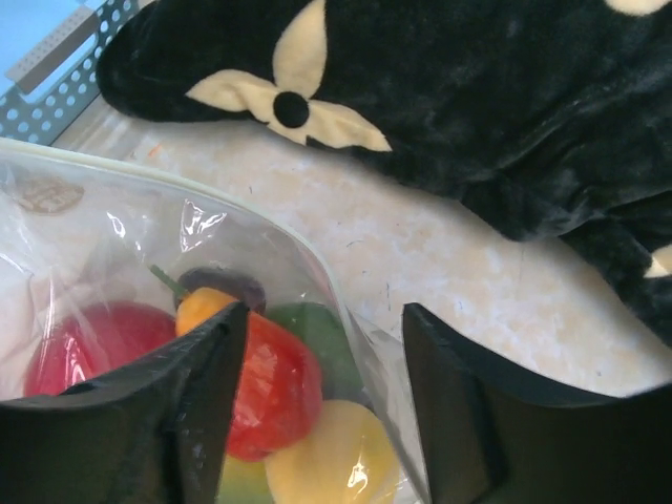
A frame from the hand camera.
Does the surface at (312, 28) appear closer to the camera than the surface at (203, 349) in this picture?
no
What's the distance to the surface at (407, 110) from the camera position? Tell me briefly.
That's 29.5 cm.
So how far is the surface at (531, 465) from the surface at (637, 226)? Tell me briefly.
The distance is about 32.1 cm.
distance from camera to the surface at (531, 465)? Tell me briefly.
Roughly 5.8 cm.
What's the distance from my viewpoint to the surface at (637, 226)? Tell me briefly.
30.5 cm or so.
